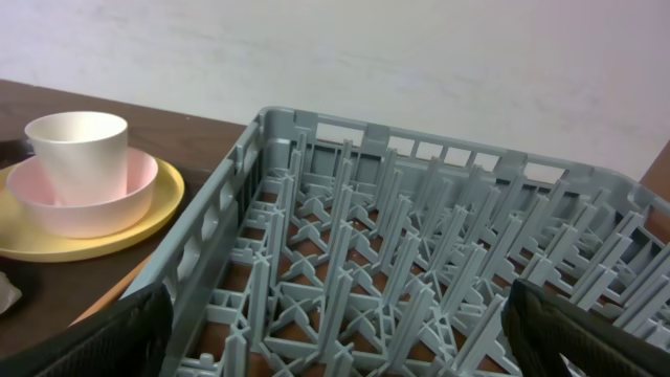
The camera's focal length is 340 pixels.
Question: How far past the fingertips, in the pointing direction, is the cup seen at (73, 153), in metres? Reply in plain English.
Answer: Looking down the gripper's axis, the fingertips are behind the cup seen at (73, 153) by 0.199 metres.

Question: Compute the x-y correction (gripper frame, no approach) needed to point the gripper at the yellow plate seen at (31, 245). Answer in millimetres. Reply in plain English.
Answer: The sideways and vertical offset from the gripper's axis to the yellow plate seen at (31, 245) is 265 millimetres left and 98 millimetres down.

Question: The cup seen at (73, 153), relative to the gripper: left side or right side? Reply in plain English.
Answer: To center on the cup seen at (73, 153), the arm must translate left.

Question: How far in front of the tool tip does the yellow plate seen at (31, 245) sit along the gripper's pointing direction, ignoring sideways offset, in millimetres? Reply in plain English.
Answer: The gripper's remaining advance to be level with the yellow plate seen at (31, 245) is 174 millimetres.

